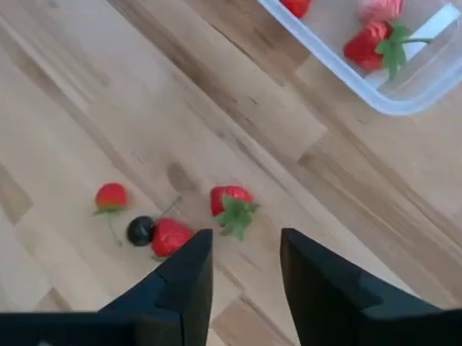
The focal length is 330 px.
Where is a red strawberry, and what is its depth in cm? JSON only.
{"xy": [172, 235], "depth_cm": 25.5}
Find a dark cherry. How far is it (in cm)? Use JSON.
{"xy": [141, 230], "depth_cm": 26.6}
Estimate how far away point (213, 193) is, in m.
0.258
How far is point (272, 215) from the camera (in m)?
0.262
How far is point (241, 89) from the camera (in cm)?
27.0
